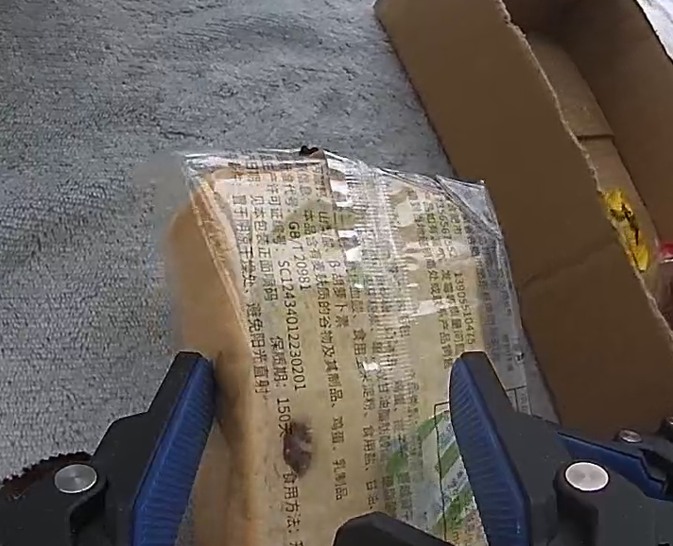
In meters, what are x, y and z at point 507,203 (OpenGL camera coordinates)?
(0.066, 0.026, -0.218)

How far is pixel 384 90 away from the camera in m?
0.239

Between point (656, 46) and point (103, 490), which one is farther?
point (656, 46)

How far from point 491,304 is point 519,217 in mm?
76

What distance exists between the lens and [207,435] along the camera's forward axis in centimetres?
10.6

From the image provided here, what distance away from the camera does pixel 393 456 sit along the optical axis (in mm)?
124

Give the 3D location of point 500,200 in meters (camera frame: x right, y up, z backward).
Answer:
(0.064, 0.028, -0.220)

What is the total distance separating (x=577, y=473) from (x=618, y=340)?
0.127 meters

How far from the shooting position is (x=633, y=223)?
11.34 inches

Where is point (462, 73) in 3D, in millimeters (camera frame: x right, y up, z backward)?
(51, 79, -218)

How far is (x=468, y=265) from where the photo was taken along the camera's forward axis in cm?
14.6

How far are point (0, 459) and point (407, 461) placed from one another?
0.325 feet

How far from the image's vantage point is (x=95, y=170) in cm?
16.1

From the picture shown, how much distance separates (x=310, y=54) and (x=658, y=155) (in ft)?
0.732

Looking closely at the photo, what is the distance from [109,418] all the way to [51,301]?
0.035 m

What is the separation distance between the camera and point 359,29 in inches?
9.68

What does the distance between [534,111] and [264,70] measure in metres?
0.101

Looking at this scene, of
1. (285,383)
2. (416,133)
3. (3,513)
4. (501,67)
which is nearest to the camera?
(3,513)

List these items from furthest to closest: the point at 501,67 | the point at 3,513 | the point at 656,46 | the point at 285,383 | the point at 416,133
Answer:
the point at 656,46 → the point at 416,133 → the point at 501,67 → the point at 285,383 → the point at 3,513

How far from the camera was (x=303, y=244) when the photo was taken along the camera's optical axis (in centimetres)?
11.9

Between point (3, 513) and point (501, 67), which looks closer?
point (3, 513)

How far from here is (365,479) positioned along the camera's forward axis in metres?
0.120

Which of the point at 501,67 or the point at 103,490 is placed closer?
the point at 103,490
